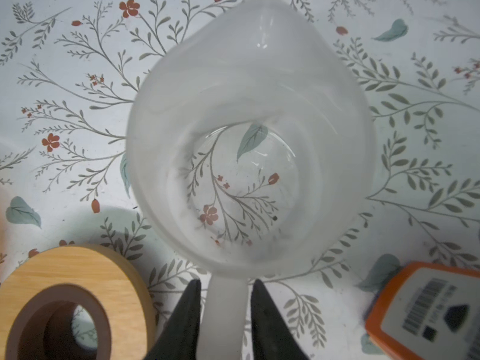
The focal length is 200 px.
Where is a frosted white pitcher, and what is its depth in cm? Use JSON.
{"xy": [247, 140], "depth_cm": 15.0}
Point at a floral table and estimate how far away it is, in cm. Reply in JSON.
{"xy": [41, 78], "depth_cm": 17.2}
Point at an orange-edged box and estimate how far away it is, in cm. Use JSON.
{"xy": [447, 311], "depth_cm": 9.0}
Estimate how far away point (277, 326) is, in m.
0.065
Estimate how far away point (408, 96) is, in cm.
14.6
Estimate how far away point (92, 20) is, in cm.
17.8
